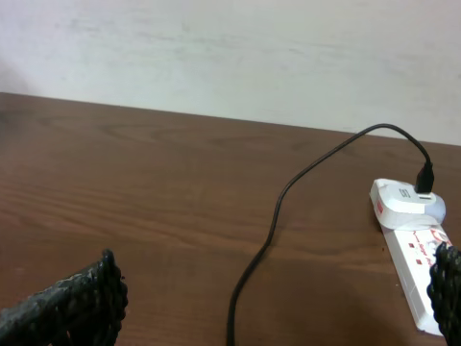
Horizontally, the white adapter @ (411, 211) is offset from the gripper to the right.
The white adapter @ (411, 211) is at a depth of 32.6 cm.
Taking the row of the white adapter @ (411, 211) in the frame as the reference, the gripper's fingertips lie below it.
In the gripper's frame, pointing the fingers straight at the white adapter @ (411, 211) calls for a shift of 14.6 cm to the right and 10.3 cm down.
